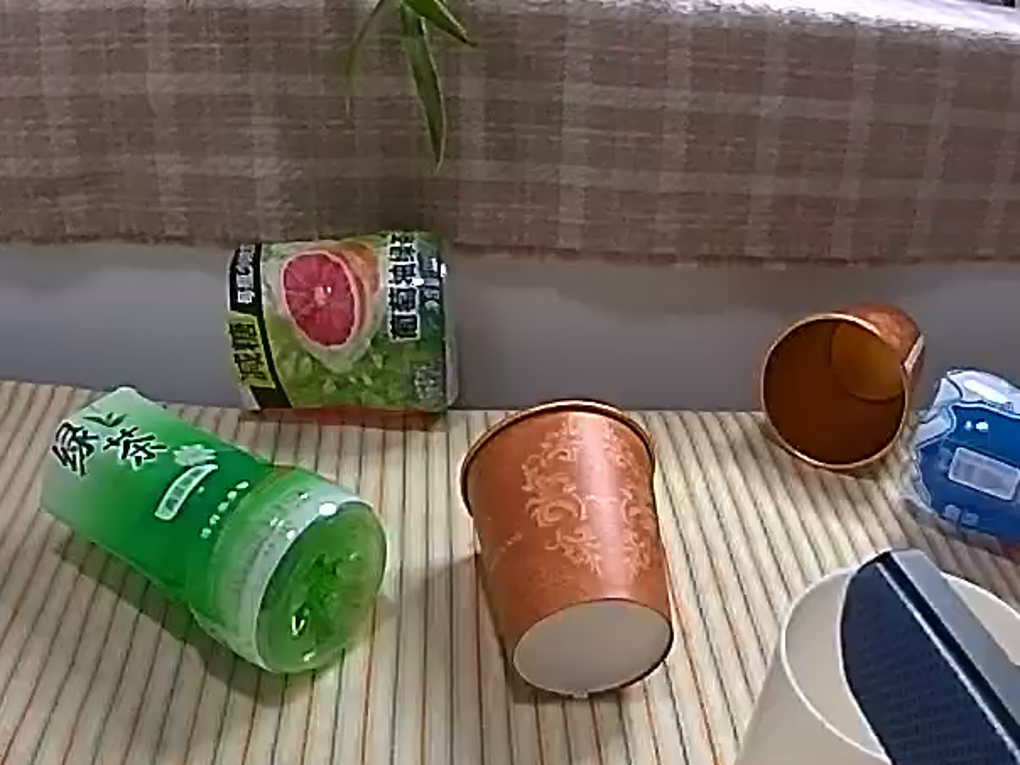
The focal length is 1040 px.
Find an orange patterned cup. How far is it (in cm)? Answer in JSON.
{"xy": [571, 542], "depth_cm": 30.8}
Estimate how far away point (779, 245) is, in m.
0.492
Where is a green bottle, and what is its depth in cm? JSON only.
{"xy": [217, 526], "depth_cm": 30.7}
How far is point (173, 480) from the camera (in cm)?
32.7
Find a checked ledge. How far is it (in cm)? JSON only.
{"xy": [571, 103], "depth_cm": 46.6}
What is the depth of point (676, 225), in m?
0.486
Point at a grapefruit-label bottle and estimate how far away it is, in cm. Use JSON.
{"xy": [343, 323], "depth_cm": 43.6}
